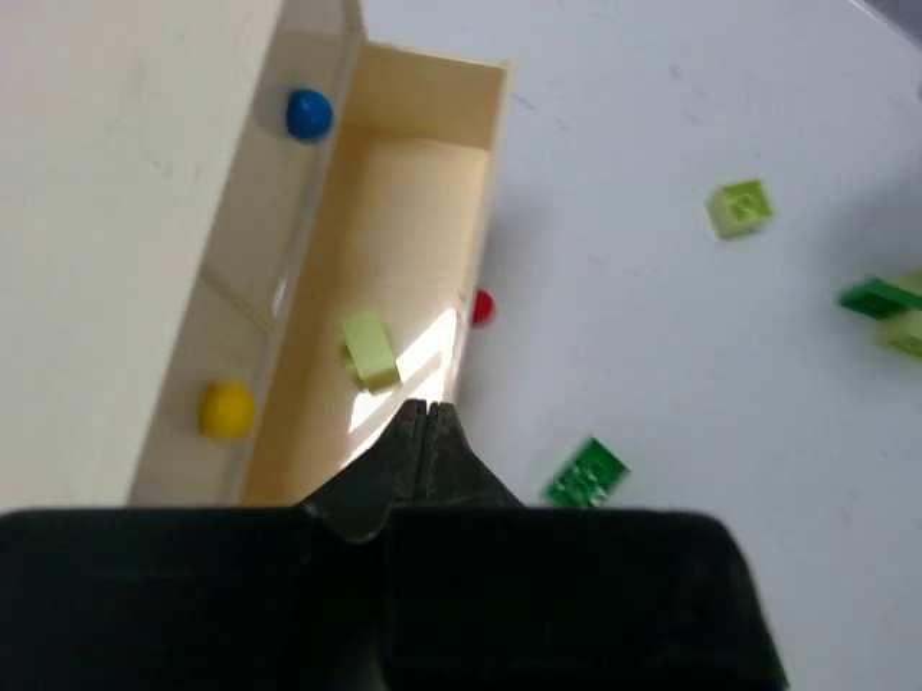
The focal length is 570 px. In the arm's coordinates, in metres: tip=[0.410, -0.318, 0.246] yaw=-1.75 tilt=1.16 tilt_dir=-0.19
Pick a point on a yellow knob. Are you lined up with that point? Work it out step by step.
Yellow knob: pixel (225, 409)
Spot straight below the gripper: (435, 470)
Offset right in the picture ~ -0.064 m
Offset up in the picture ~ 0.006 m
Picture right, in the arm's axes = (cos(yaw), sin(yaw)) = (cos(-1.75), sin(-1.75)) = (-0.178, -0.984)
Picture up, in the arm's axes = (-sin(yaw), cos(yaw)) = (0.984, -0.178)
Move = offset right * picture right + offset up * picture up = -0.064 * (-0.178, -0.984) + 0.006 * (0.984, -0.178) = (0.017, 0.062) m
Goal = tip + move = (0.410, -0.318) + (0.017, 0.062) = (0.427, -0.256) m
Distance to move = sqrt(0.017**2 + 0.062**2) = 0.064 m
Lined up (within 0.02 m)? 0.064 >= 0.02, so no
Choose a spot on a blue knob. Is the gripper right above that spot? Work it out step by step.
Blue knob: pixel (309, 111)
Spot straight below the gripper: (435, 470)
Offset right in the picture ~ -0.043 m
Offset up in the picture ~ 0.110 m
Picture right, in the arm's axes = (cos(yaw), sin(yaw)) = (cos(-1.75), sin(-1.75)) = (-0.178, -0.984)
Picture up, in the arm's axes = (-sin(yaw), cos(yaw)) = (0.984, -0.178)
Move = offset right * picture right + offset up * picture up = -0.043 * (-0.178, -0.984) + 0.110 * (0.984, -0.178) = (0.116, 0.023) m
Goal = tip + move = (0.410, -0.318) + (0.116, 0.023) = (0.526, -0.295) m
Distance to move = sqrt(0.116**2 + 0.023**2) = 0.118 m
Lined up (within 0.02 m)? 0.118 >= 0.02, so no
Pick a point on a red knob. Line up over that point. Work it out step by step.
Red knob: pixel (484, 305)
Spot straight below the gripper: (435, 470)
Offset right in the picture ~ 0.025 m
Offset up in the picture ~ 0.071 m
Picture right, in the arm's axes = (cos(yaw), sin(yaw)) = (cos(-1.75), sin(-1.75)) = (-0.178, -0.984)
Picture up, in the arm's axes = (-sin(yaw), cos(yaw)) = (0.984, -0.178)
Move = offset right * picture right + offset up * picture up = 0.025 * (-0.178, -0.984) + 0.071 * (0.984, -0.178) = (0.065, -0.037) m
Goal = tip + move = (0.410, -0.318) + (0.065, -0.037) = (0.475, -0.355) m
Distance to move = sqrt(0.065**2 + (-0.037)**2) = 0.075 m
Lined up before the move (within 0.02 m)? 0.075 >= 0.02, so no
